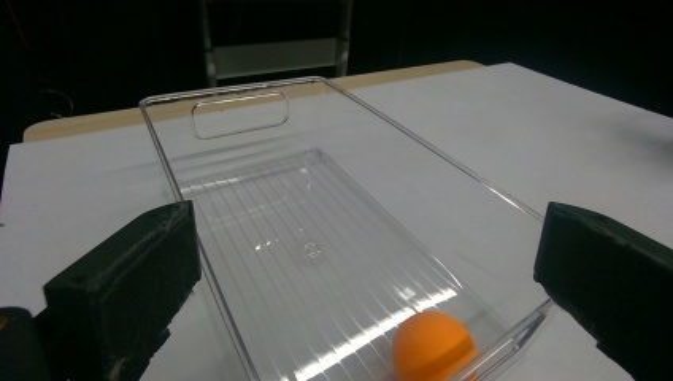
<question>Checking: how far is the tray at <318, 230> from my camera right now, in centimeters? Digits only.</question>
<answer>27.3</answer>
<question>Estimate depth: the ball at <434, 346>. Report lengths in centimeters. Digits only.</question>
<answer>16.1</answer>
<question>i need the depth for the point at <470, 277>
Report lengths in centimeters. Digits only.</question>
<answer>24.8</answer>
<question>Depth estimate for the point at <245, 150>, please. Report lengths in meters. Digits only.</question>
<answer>0.350</answer>
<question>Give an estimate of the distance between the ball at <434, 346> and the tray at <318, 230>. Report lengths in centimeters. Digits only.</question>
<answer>13.4</answer>
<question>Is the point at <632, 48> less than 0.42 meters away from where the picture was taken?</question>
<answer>No</answer>
